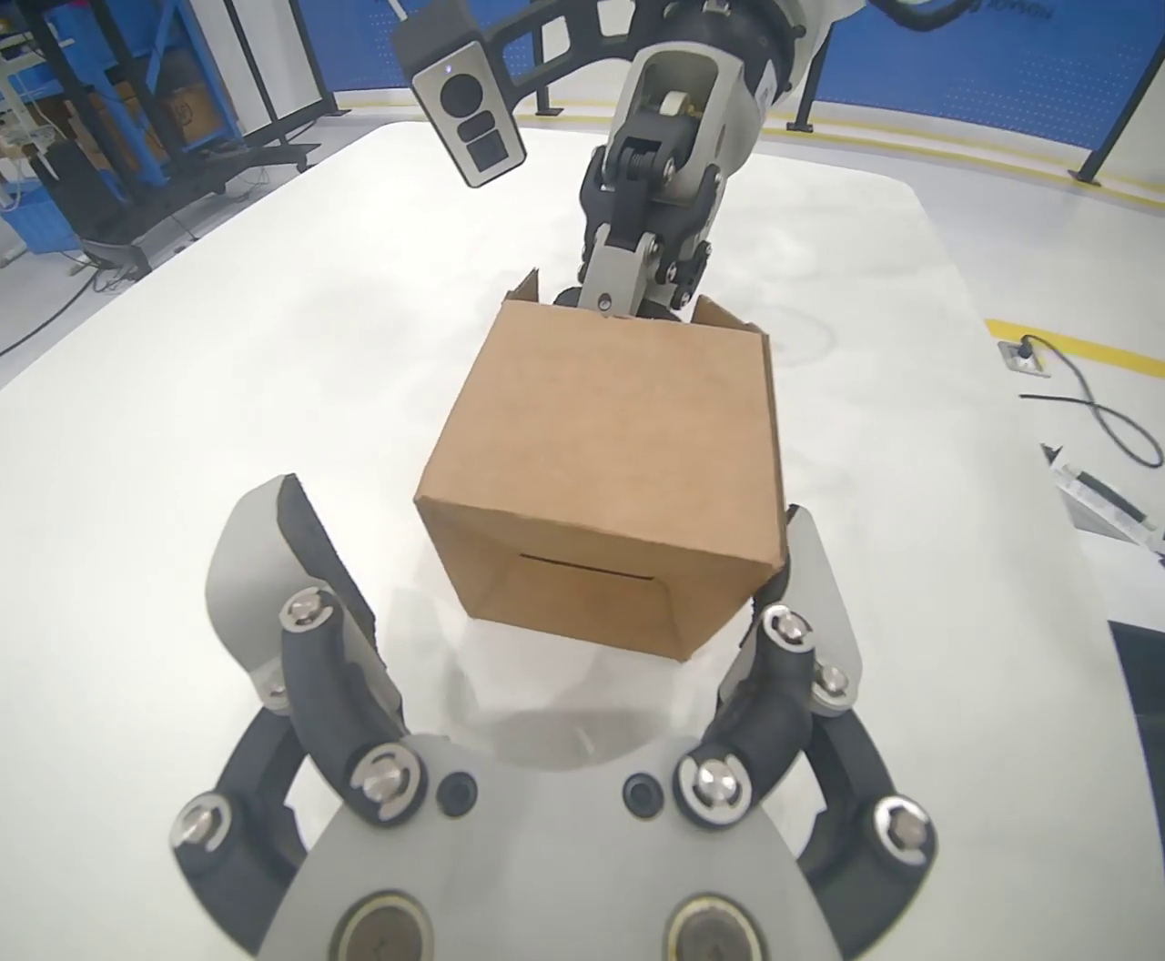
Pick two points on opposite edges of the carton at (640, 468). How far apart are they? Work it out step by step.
Actual size ≈ 8.1 cm
Edges: (444, 427), (784, 499)
Size in pixels = √((784 − 444)² + (499 − 427)²) = 348 px
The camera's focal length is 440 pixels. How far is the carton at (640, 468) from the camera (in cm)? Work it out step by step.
Distance from the camera = focal length × actual size / size in pixels = 440 × 8.1 / 348 = 10.2 cm
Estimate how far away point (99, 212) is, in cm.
148.4
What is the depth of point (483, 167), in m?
0.208
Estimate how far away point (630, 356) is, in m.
0.125
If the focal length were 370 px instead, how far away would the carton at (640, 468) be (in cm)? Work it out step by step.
Distance from the camera = focal length × actual size / size in pixels = 370 × 8.1 / 348 = 8.6 cm
